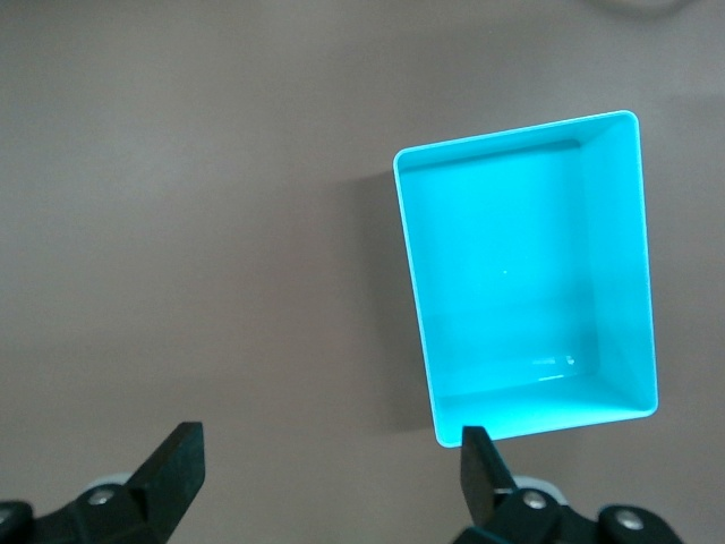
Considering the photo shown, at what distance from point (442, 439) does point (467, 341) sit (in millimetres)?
132

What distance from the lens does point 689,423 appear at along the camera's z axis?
0.577 metres

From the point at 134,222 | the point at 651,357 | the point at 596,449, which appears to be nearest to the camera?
the point at 651,357

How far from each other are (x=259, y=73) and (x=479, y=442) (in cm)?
50.2

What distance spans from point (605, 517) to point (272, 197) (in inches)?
19.37

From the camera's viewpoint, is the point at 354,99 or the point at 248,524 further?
the point at 248,524

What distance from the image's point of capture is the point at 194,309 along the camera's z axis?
558 mm

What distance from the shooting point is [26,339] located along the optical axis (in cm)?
56.5

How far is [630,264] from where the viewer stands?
0.471m

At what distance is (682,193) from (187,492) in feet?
2.023

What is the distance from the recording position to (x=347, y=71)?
1.679ft

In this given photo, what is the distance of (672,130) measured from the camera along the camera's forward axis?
1.704 ft

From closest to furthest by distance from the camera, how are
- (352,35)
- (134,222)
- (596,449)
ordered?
(352,35), (134,222), (596,449)

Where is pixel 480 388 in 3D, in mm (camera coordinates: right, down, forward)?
(152, 150, 574)

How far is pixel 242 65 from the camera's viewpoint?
0.511m

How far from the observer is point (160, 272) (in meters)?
0.550

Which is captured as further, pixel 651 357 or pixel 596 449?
pixel 596 449

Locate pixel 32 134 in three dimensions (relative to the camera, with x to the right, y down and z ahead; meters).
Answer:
(-0.402, -0.169, 0.525)

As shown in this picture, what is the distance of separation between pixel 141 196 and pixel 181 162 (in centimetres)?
6.7

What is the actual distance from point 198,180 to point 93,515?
486 mm

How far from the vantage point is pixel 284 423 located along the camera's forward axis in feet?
1.905

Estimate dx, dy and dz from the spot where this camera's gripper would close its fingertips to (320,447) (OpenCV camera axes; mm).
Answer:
(-50, 172, 422)

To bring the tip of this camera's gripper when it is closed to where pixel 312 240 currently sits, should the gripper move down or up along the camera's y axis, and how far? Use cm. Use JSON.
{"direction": "up", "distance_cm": 10.1}

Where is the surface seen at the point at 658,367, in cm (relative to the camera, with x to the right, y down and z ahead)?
(38.3, 12.2, 56.6)

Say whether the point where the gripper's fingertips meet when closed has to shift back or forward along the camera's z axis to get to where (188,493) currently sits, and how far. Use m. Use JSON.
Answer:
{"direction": "back", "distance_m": 0.026}

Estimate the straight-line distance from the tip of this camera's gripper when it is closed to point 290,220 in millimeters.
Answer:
404

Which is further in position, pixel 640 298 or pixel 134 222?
pixel 134 222
